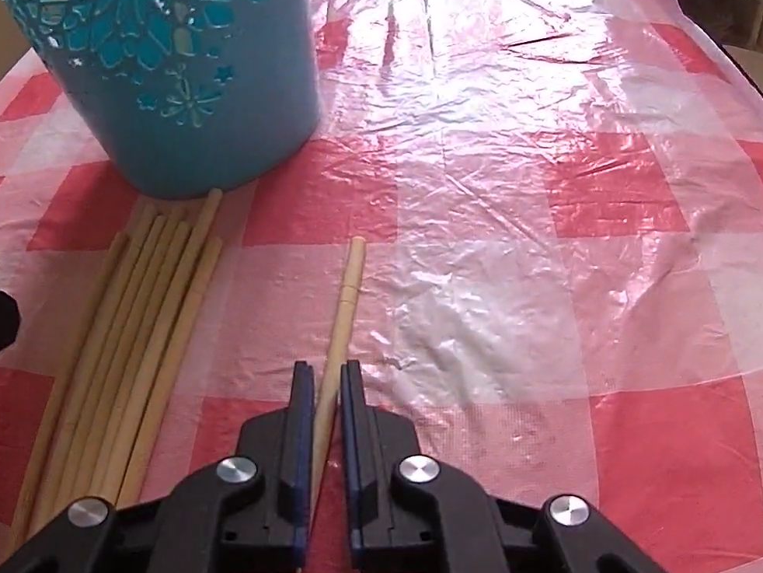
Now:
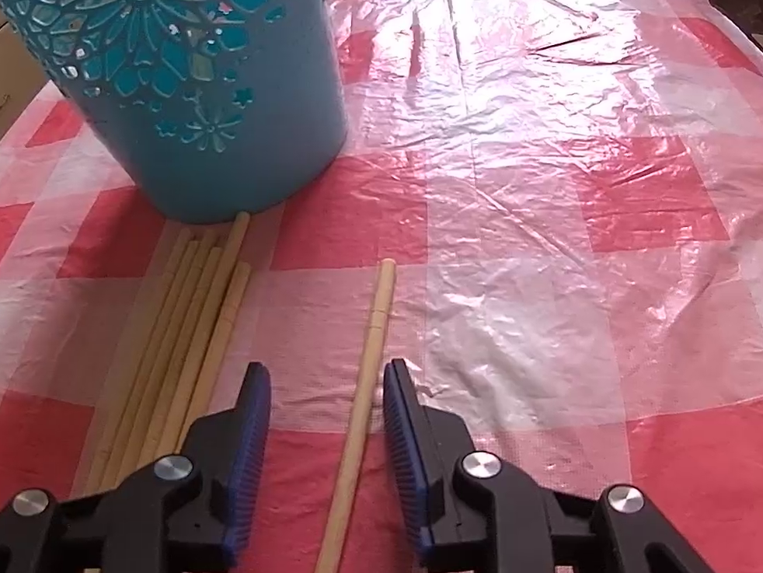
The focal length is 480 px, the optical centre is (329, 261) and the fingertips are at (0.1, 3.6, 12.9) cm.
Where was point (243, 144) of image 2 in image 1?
[220, 121]
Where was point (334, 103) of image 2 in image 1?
[310, 86]
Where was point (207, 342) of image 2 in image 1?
[175, 314]
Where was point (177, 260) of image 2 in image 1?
[144, 236]
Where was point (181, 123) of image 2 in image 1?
[162, 97]
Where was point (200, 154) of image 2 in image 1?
[178, 128]
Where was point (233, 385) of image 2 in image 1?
[204, 357]
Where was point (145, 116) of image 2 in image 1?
[127, 88]
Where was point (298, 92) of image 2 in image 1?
[278, 72]
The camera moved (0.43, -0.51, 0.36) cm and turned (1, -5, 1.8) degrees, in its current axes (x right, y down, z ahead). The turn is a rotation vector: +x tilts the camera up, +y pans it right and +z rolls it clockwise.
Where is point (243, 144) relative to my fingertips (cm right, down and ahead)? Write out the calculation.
Match in image 1: (220, 121)
Lens distortion: too large to triangulate
Estimated depth ~ 16.2 cm
Right of the camera = (x - centre x) * depth / focal length = (243 - 329) * 16.2 / 480 = -2.9 cm
Down from the camera = (y - centre y) * depth / focal length = (144 - 261) * 16.2 / 480 = -3.9 cm
Offset = (right, down, depth) - fingertips = (-2.9, -3.9, 16.2) - (0.1, 3.6, 12.9) = (-3.0, -7.5, 3.3) cm
Between the fingers? no
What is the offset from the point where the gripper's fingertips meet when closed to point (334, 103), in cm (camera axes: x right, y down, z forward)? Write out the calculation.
Match in image 1: (310, 86)
Lens distortion: too large to triangulate
Estimated depth ~ 18.3 cm
Right of the camera ~ 0.2 cm
Down from the camera ~ -6.3 cm
Offset = (right, down, depth) - fingertips = (0.2, -6.3, 18.3) - (0.1, 3.6, 12.9) = (0.1, -9.9, 5.4) cm
Between the fingers? no
